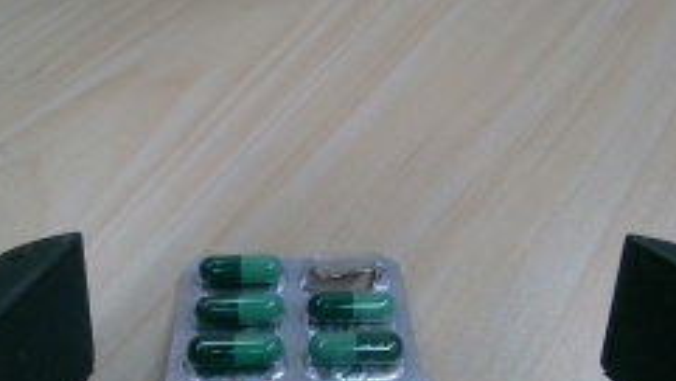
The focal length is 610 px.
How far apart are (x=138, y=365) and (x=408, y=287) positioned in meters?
0.073

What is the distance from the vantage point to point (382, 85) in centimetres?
20.7

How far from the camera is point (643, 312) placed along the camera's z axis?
0.077 metres

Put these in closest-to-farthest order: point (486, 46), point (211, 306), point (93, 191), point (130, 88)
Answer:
point (211, 306) < point (93, 191) < point (130, 88) < point (486, 46)

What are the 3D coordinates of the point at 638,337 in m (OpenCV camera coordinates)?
(0.037, 0.018, 0.077)

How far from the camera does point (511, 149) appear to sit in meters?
0.195

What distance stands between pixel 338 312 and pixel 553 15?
0.148 metres

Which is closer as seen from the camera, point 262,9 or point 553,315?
point 553,315

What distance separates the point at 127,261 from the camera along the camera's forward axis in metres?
0.163

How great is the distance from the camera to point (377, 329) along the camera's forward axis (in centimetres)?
15.0

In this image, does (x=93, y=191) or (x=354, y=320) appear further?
(x=93, y=191)

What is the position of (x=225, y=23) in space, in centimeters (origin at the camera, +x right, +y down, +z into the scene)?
(-4.0, -5.9, 21.7)

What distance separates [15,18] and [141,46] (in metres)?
0.048

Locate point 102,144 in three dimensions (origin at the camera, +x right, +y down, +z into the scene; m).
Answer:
(-0.072, -0.014, 0.183)

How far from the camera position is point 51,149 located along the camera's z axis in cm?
18.0

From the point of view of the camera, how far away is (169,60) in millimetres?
205

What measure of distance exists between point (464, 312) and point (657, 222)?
0.220 feet

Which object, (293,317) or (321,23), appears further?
(321,23)

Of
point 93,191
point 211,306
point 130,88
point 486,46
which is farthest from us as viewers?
point 486,46

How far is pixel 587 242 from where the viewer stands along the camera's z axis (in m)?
0.177

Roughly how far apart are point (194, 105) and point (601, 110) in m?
0.133

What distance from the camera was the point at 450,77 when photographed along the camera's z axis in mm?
212

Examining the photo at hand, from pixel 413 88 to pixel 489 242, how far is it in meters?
0.061
